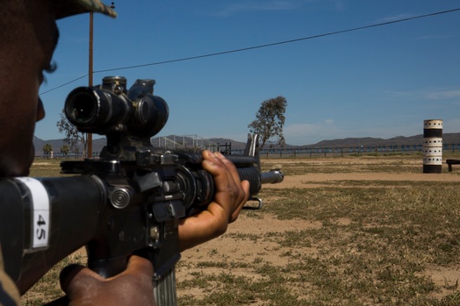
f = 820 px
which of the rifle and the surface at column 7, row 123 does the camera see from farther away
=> The rifle is deeper.
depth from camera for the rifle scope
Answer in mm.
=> Estimated at 1112 mm.
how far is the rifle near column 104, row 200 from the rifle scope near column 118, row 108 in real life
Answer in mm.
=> approx 168 mm
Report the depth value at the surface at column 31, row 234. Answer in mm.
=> Close to 791 mm.
